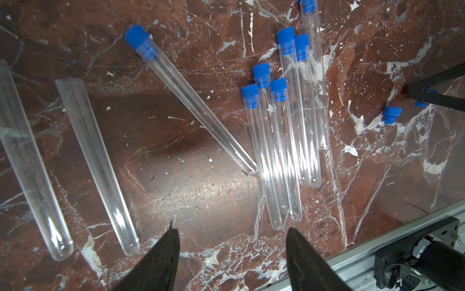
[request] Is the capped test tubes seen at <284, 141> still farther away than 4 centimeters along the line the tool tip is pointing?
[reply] yep
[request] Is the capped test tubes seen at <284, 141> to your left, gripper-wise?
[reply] nope
